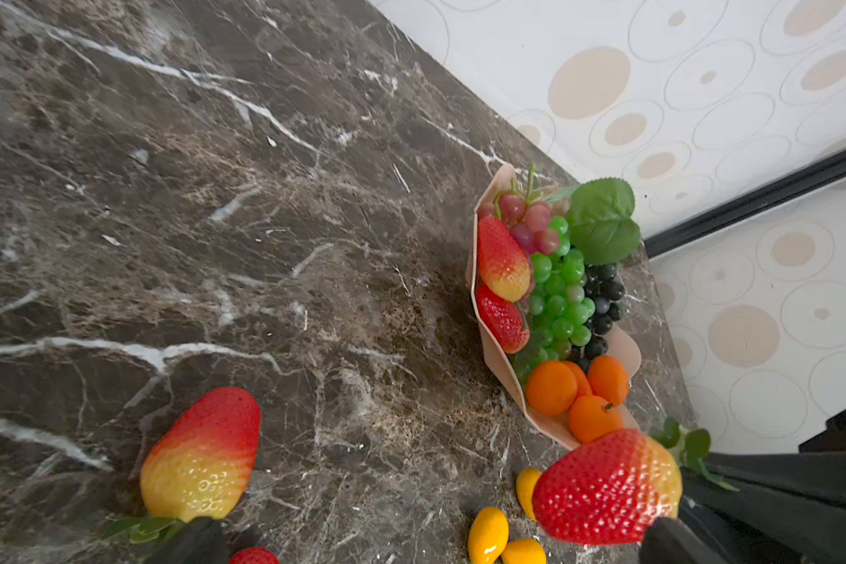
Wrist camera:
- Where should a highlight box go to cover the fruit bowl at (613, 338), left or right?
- Right.
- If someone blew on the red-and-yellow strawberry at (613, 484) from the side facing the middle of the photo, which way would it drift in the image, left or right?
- Right.
